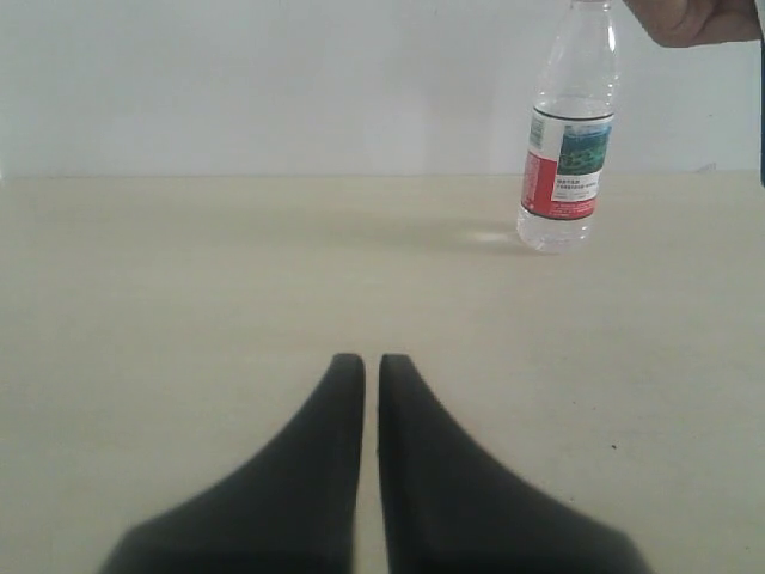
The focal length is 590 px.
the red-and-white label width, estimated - 6.0 centimeters
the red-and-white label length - 8.5 centimeters
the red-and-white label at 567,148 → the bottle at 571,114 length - 2.7 centimeters
